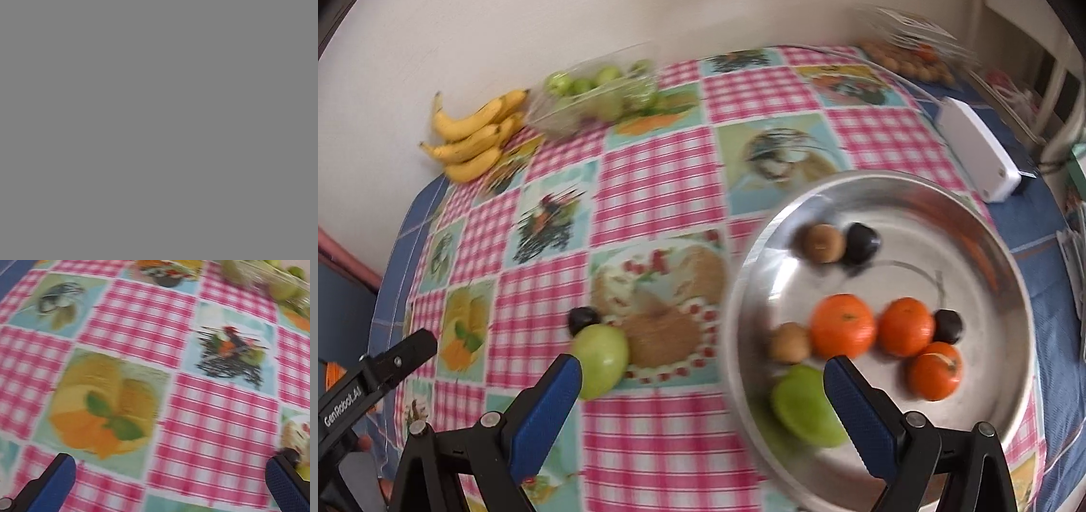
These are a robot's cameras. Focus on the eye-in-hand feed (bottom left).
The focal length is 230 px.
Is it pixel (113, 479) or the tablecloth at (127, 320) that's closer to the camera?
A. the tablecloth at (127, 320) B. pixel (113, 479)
B
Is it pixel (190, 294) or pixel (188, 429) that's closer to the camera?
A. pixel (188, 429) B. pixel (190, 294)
A
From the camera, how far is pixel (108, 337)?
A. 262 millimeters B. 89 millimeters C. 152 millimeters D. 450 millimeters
A
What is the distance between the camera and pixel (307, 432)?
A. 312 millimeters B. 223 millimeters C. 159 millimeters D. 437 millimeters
B
